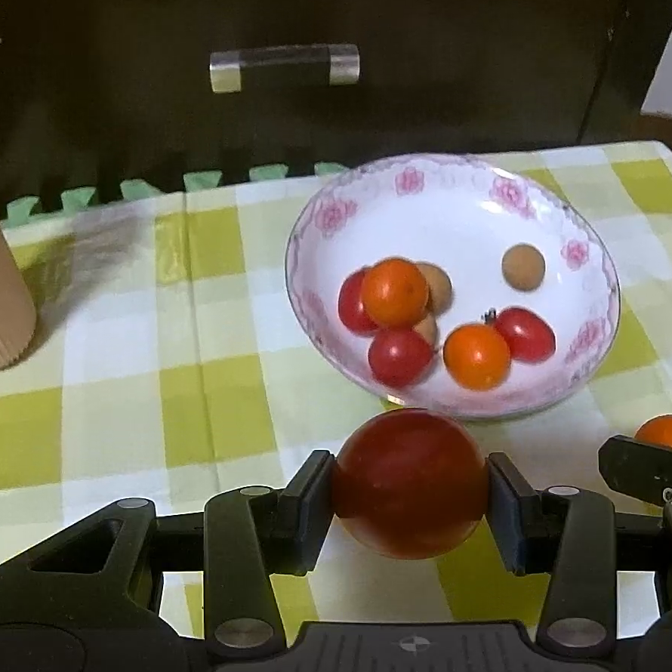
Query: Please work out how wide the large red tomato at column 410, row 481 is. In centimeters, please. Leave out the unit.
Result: 3.8
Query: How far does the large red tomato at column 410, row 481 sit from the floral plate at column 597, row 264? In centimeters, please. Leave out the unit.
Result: 22.8
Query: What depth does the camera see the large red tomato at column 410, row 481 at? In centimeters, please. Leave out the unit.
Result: 12.9
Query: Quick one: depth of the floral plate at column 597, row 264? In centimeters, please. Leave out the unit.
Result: 31.4
